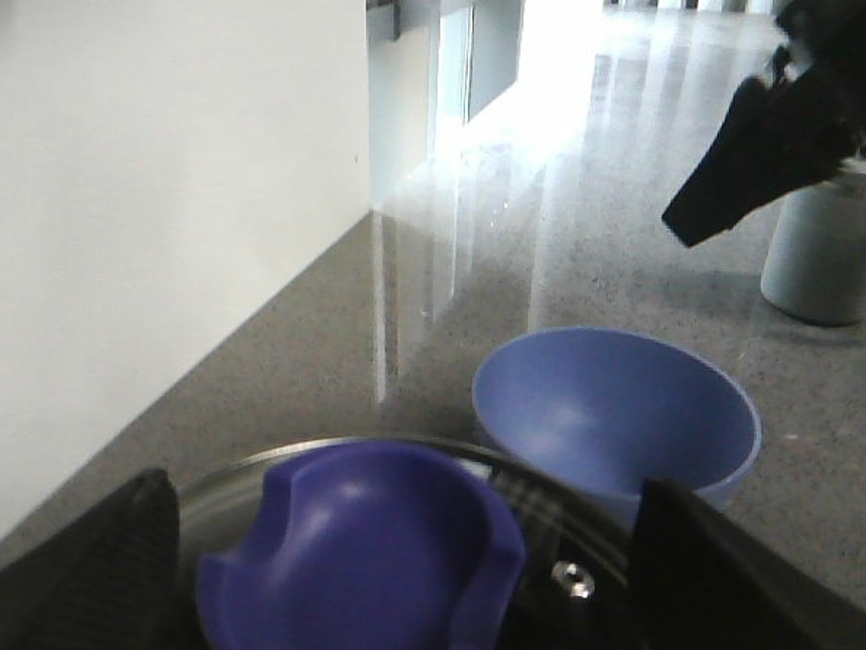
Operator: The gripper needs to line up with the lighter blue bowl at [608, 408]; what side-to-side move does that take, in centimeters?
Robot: 12.9 right
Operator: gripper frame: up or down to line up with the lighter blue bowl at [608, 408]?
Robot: down
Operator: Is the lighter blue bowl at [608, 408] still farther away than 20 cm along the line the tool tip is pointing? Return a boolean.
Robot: true
